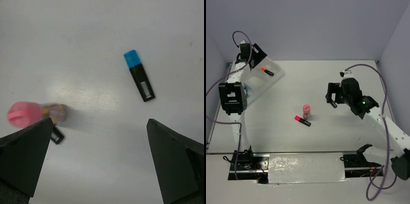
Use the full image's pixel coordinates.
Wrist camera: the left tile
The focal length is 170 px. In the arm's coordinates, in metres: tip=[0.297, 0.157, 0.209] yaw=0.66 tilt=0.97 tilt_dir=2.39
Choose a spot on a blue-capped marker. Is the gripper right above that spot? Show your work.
Blue-capped marker: at (139, 75)
Spot straight below the gripper: (125, 117)
Offset right in the image: about 0.030 m
Offset up in the image: about 0.082 m
Image right, in the arm's axes = (cos(yaw), sin(yaw)) = (cos(0.66), sin(0.66)) = (0.790, 0.613)
Image up, in the arm's axes = (-sin(yaw), cos(yaw)) = (-0.613, 0.790)
Move = offset right * image right + offset up * image up = 0.030 * (0.790, 0.613) + 0.082 * (-0.613, 0.790) = (-0.027, 0.083) m
Target = tip + move = (0.297, 0.157) + (-0.027, 0.083) = (0.270, 0.240) m
Length of the move = sqrt((-0.027)^2 + 0.083^2) = 0.087 m
Lined up (within 0.02 m)? 0.087 >= 0.02, so no
